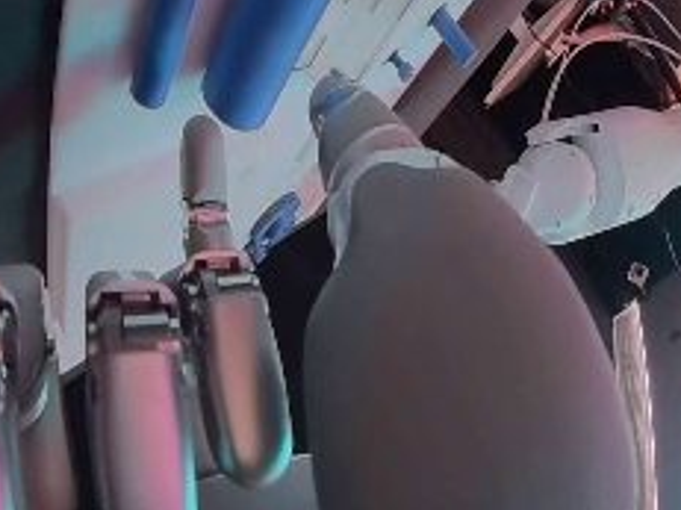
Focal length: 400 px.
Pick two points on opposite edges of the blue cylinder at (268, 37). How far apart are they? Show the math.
Physical span ≈ 3.0 cm
Edge pixels: (224, 15), (298, 52)
Apparent span = sqrt((298 - 224)^2 + (52 - 15)^2) = 83 px
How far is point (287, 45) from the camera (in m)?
0.136
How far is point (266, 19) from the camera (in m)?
0.129
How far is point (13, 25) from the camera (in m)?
0.093
